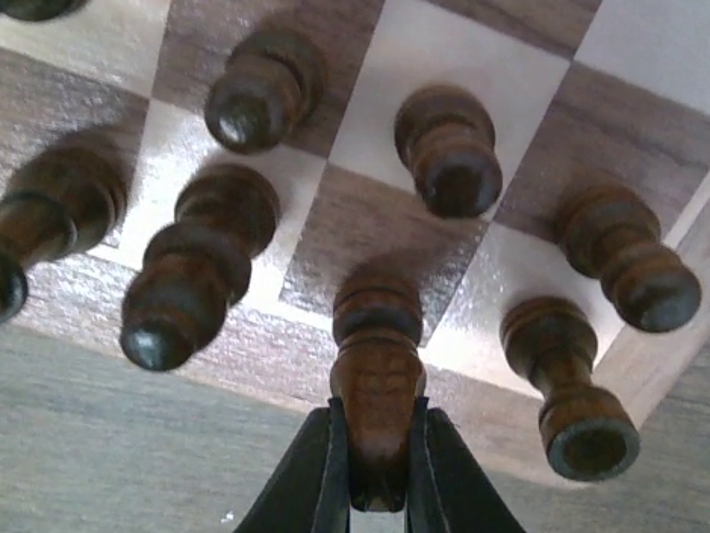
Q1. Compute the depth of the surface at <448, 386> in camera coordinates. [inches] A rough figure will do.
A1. 5 inches

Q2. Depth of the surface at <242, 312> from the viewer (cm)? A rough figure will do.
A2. 12 centimetres

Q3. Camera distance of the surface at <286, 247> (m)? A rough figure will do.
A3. 0.11 metres

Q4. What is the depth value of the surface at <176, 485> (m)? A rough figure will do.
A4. 0.17 metres

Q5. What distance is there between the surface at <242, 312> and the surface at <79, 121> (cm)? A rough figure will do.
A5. 4 centimetres

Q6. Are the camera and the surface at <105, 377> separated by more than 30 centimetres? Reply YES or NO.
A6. NO

